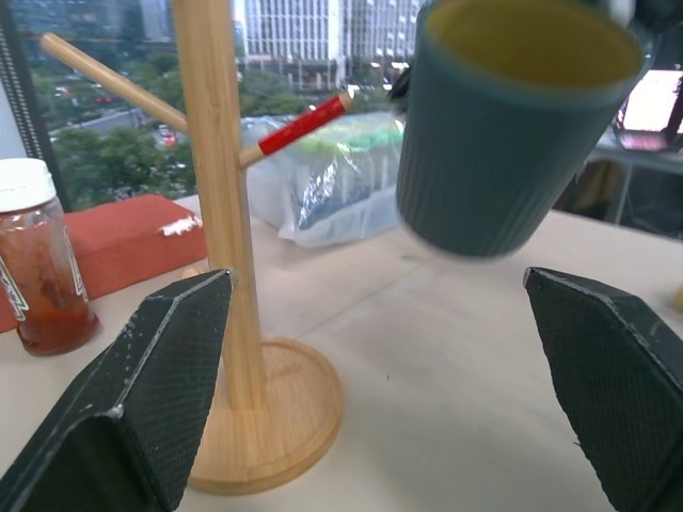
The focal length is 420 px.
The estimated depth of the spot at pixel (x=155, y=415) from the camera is 0.06 metres.
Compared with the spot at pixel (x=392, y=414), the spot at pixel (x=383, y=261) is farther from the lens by 0.20 metres.
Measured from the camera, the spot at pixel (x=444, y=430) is 0.26 metres away.
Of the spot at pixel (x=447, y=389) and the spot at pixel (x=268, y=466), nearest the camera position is the spot at pixel (x=268, y=466).
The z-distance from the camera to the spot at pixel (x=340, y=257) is 0.48 metres.
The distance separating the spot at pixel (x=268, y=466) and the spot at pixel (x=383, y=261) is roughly 0.28 metres.
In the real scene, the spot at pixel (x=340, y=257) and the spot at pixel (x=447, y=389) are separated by 0.22 metres, point to point.
